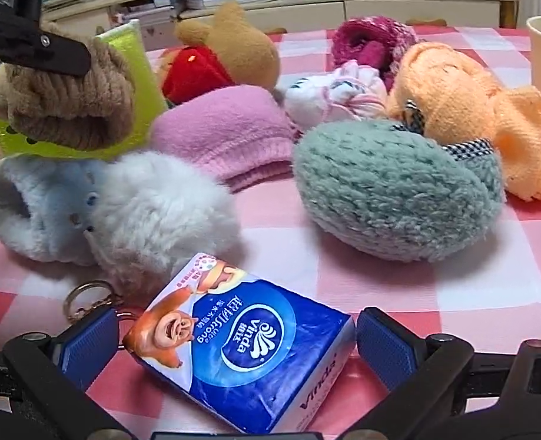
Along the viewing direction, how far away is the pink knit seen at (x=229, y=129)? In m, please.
0.277 m.

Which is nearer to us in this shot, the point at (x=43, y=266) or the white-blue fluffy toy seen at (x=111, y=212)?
The white-blue fluffy toy seen at (x=111, y=212).

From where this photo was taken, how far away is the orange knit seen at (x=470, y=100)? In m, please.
0.199 m.

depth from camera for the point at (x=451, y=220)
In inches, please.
6.8 in.

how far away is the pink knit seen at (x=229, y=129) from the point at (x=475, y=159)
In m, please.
0.157 m.

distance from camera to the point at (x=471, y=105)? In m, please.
0.199 m.

